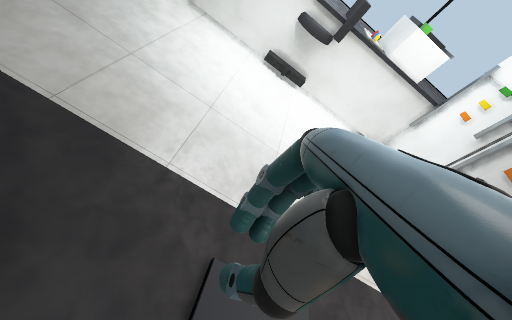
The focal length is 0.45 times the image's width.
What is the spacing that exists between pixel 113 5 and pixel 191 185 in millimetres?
2023

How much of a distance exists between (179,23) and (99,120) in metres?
1.362

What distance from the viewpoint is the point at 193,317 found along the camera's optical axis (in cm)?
25.6

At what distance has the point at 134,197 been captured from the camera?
30.4cm

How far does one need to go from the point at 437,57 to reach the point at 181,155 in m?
2.525

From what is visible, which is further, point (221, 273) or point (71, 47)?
point (71, 47)

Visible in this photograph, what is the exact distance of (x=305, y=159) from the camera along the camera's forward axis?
0.125m

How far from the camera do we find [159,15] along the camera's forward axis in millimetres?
1989

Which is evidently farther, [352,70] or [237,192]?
[352,70]

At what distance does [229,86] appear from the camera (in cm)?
197.1

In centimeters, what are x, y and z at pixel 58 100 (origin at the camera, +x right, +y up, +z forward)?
(-92.2, 27.8, 111.7)

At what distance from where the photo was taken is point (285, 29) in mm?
2399

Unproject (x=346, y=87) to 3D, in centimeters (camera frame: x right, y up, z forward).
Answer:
(99.9, 80.0, 263.9)

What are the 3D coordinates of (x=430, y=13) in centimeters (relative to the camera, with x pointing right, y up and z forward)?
(215.4, 180.9, 295.2)

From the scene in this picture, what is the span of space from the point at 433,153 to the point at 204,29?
8.170ft

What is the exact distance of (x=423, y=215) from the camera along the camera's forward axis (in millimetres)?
61

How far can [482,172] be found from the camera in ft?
5.981

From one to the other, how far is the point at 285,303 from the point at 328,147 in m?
0.071

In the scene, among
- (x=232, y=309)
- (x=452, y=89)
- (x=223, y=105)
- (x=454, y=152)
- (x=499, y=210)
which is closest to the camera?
(x=499, y=210)

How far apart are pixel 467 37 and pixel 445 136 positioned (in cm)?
174.9

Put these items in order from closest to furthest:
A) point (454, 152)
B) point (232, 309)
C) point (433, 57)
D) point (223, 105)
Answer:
point (232, 309)
point (223, 105)
point (454, 152)
point (433, 57)

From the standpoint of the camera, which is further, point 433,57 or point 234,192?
point 433,57

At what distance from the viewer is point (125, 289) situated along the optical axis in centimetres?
24.7
